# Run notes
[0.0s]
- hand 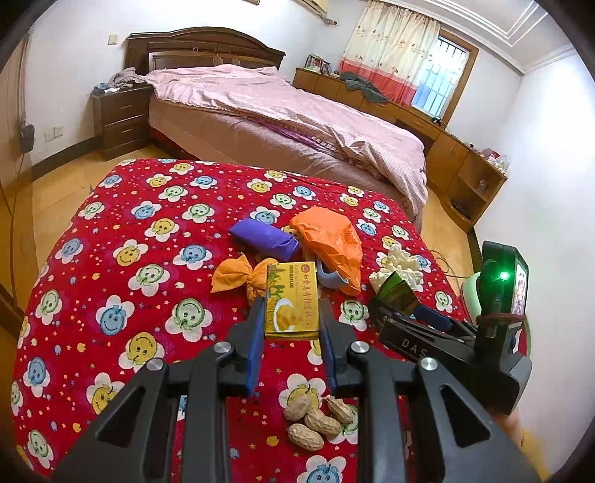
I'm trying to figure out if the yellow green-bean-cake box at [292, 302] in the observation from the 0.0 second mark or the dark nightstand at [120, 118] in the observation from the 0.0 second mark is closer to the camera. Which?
yellow green-bean-cake box
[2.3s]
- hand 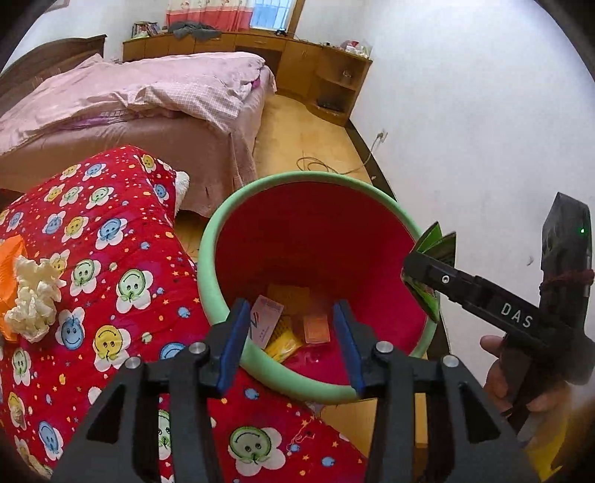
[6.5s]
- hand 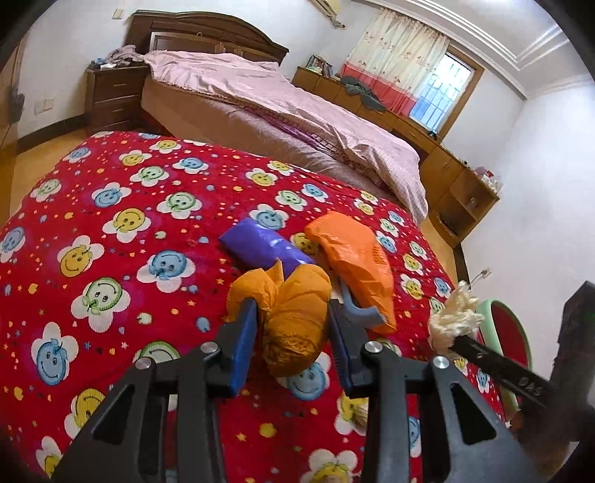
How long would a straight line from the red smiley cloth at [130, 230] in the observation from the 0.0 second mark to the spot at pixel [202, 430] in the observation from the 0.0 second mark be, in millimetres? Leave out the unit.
248
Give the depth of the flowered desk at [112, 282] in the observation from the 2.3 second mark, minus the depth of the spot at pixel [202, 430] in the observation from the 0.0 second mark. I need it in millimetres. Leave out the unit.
102
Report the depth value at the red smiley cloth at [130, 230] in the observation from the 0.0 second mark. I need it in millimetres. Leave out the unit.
214
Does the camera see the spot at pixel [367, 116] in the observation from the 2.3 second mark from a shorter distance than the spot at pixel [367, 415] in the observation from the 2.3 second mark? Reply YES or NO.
NO.
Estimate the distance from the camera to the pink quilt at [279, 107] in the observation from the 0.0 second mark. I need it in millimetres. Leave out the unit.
993
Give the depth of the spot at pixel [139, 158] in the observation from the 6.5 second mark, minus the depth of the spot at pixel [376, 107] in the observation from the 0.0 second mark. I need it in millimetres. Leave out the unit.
-2333
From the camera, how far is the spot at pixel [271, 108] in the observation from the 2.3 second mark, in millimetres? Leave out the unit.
2016
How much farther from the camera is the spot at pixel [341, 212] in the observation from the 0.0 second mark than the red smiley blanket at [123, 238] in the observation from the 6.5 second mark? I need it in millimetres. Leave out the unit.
221
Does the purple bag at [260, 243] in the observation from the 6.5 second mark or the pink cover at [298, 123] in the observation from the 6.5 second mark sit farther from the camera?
pink cover
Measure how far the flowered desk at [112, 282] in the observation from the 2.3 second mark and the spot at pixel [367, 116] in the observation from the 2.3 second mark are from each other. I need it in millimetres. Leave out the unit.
2012
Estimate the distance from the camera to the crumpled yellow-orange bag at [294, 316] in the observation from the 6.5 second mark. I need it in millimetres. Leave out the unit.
104
